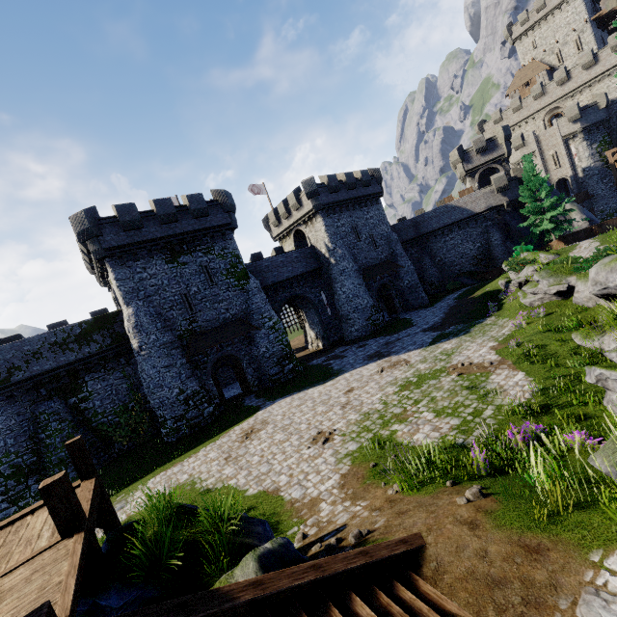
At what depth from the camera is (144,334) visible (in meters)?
21.8

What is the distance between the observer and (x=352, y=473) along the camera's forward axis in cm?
1057

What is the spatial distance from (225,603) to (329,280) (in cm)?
3214

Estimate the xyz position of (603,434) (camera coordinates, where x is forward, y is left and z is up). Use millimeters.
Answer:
(7938, -7578, -3237)

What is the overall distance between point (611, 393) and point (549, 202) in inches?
1223

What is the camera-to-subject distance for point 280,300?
105 feet

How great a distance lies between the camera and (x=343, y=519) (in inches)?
326

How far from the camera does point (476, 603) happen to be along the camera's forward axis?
4.04 metres

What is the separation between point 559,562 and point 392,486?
5134 mm

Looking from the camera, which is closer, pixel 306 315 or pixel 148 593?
pixel 148 593

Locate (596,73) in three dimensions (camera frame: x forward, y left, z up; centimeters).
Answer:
(4259, -3973, 3241)

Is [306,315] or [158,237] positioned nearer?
[158,237]

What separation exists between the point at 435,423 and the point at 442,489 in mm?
4473

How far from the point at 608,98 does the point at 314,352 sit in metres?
52.5

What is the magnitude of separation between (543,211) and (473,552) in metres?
37.8

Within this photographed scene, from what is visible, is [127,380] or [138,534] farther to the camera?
[127,380]

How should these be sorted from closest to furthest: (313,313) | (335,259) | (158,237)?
(158,237), (335,259), (313,313)

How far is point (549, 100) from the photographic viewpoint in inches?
1858

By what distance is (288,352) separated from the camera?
2744 centimetres

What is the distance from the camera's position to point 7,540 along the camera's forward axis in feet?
20.5

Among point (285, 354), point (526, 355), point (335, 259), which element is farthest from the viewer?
point (335, 259)

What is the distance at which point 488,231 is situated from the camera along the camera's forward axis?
38.5m

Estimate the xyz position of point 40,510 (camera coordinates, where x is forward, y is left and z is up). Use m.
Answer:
(7.09, 6.15, -4.64)
